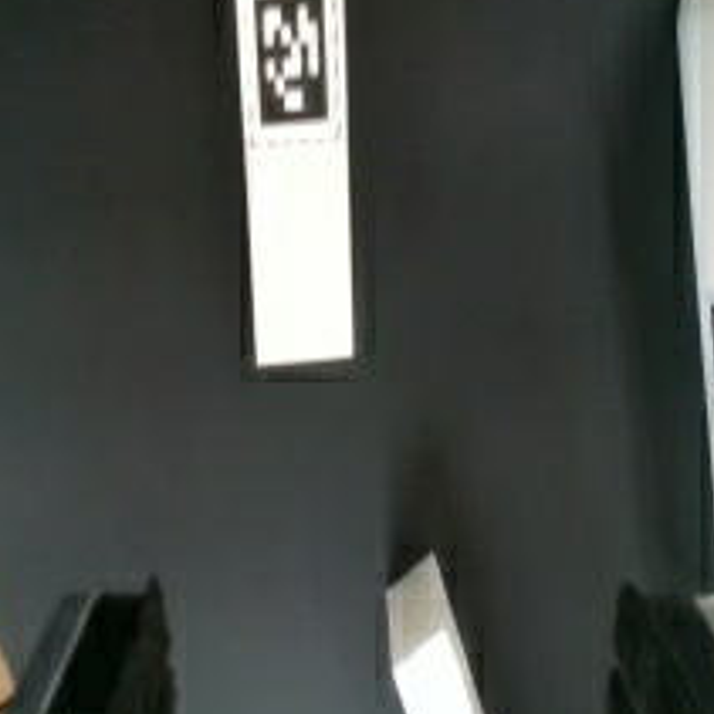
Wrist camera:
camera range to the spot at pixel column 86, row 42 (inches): 7.1
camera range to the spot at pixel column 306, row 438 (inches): 7.9
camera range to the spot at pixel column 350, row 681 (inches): 8.5
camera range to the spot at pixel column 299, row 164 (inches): 6.2
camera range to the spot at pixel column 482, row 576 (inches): 8.3
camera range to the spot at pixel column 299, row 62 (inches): 6.0
